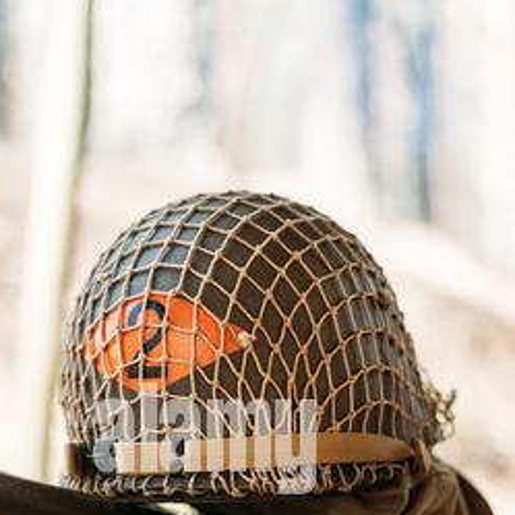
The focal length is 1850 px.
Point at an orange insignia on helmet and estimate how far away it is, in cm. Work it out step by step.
Position in the image: (158, 340)
Edge pixels: (83, 348), (245, 334)
Span in the image = sqrt((245 - 83)^2 + (348 - 334)^2) = 163 px
True span: about 11.6 cm
Depth = focal length * true span / span in the image = 1850 * 11.6 / 163 = 131.7 cm
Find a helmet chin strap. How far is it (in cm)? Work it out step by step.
Position in the image: (249, 453)
Edge pixels: (67, 462), (427, 449)
Span in the image = sqrt((427 - 67)^2 + (462 - 449)^2) = 360 px
True span: about 25.8 cm
Depth = focal length * true span / span in the image = 1850 * 25.8 / 360 = 132.6 cm
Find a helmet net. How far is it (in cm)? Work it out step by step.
Position in the image: (240, 342)
Edge pixels: (67, 334), (414, 350)
Span in the image = sqrt((414 - 67)^2 + (350 - 334)^2) = 347 px
True span: about 25.4 cm
Depth = focal length * true span / span in the image = 1850 * 25.4 / 347 = 135.4 cm
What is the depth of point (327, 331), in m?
1.357
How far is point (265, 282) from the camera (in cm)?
134.2
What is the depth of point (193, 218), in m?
1.372
